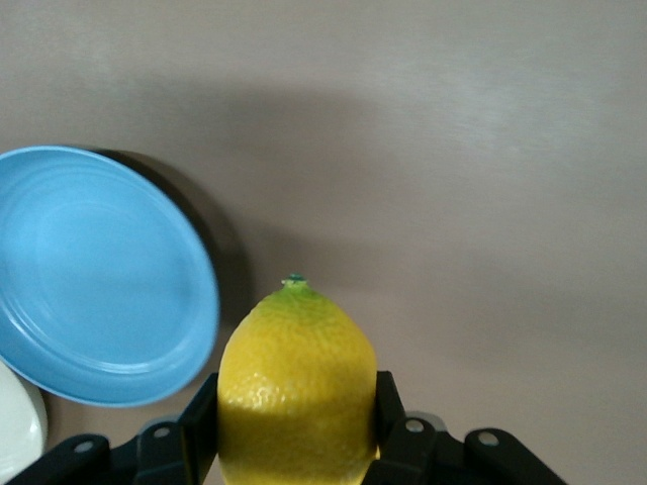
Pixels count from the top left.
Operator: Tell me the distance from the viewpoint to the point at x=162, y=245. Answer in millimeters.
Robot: about 270 mm
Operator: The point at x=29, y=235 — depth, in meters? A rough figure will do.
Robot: about 0.28 m
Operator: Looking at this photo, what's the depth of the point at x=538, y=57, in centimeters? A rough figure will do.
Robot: about 22 cm
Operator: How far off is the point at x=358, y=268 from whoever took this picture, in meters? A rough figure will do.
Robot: about 0.27 m
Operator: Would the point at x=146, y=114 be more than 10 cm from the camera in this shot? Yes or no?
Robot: yes
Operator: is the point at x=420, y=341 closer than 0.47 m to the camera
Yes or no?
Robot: yes
